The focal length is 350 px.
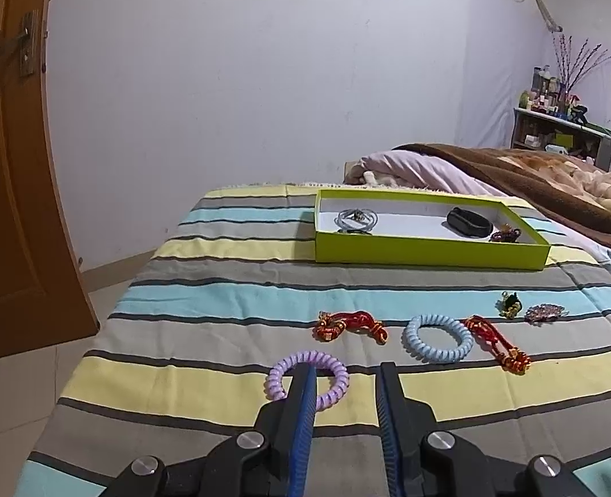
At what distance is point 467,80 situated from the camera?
1797 millimetres

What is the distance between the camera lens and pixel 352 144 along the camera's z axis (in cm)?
162.6

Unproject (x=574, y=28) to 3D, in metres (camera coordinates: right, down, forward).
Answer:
(2.031, -1.867, 1.764)

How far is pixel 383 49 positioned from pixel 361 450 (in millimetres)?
1716

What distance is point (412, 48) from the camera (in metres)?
1.535

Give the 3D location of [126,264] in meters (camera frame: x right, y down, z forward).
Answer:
(-0.731, 0.048, 1.295)

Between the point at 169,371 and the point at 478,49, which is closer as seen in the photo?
the point at 169,371

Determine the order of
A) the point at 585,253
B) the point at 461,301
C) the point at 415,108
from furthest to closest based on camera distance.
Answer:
the point at 415,108 > the point at 585,253 > the point at 461,301

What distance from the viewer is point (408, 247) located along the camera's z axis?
1.157ft

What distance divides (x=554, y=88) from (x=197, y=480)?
3101 millimetres

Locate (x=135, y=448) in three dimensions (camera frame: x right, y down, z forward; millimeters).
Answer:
(-108, 116, 170)

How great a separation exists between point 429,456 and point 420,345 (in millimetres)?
191

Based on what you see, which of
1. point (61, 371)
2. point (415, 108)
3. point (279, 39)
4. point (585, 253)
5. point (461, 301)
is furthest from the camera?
point (415, 108)

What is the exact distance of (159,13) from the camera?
0.980 m

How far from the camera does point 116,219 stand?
123.4 centimetres

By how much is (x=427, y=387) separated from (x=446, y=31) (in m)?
2.011

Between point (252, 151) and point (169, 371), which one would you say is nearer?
point (169, 371)

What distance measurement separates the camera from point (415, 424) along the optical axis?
78 mm

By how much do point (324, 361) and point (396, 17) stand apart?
1.747 m

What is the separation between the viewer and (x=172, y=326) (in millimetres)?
274

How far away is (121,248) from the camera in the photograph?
4.223 ft

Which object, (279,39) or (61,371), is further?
(279,39)

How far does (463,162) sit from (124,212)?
3.894 feet
